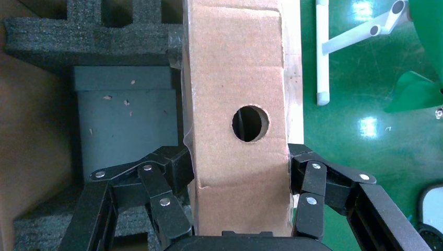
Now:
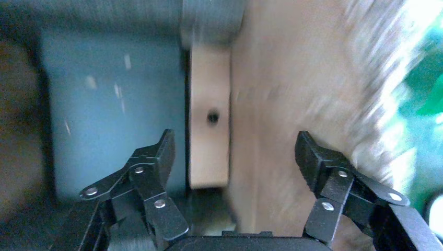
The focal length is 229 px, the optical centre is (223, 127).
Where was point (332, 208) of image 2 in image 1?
on the gripper
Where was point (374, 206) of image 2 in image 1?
on the gripper
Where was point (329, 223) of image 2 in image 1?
on the gripper
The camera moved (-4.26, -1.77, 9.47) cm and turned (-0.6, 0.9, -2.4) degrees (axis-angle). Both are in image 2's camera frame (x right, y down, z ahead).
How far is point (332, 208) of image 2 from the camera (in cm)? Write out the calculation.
Same point in image 1: it moves with the camera, so can't triangulate
Depth ≈ 8.5 cm
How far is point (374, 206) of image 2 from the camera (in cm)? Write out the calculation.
Same point in image 1: it moves with the camera, so can't triangulate
Depth ≈ 9.5 cm
